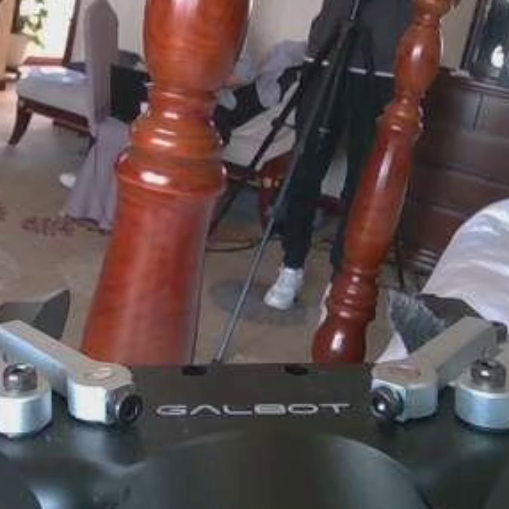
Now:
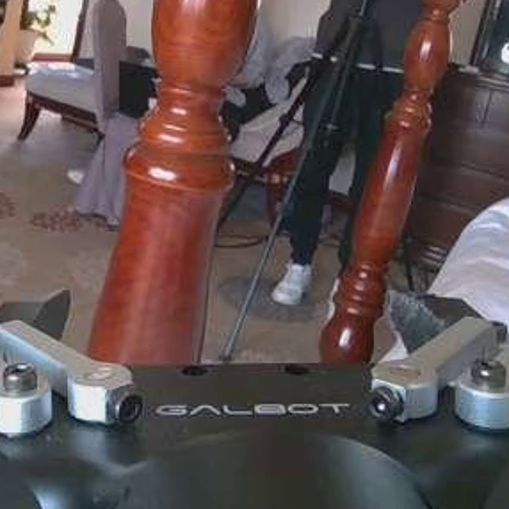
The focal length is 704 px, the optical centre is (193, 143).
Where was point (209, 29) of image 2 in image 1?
[200, 32]
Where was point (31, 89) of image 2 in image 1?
[22, 93]
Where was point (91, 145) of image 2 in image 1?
[83, 149]
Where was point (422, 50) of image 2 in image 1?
[413, 54]
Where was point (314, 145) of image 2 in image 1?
[306, 148]
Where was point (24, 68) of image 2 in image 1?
[15, 72]
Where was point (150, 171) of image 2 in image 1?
[141, 175]
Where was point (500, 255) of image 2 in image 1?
[491, 258]
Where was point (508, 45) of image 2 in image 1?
[498, 49]
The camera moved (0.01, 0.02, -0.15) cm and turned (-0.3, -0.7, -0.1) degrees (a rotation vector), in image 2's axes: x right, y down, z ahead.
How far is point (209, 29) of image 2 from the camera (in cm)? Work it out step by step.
Same point in image 1: (200, 32)
Lens distortion: small
Without the rotation = (200, 32) rotated by (0.3, 0.7, 0.1) degrees = (209, 28)
Shift in y = 28 - 29 = -1 px, too small to triangulate
Depth ≈ 51.0 cm
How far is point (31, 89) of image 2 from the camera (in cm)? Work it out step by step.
Same point in image 1: (22, 93)
Lens distortion: small
Without the rotation = (22, 93) rotated by (0.3, 0.7, 0.1) degrees = (31, 89)
Shift in x = 31 - 31 = 0 px, too small to triangulate
Depth ≈ 382.9 cm
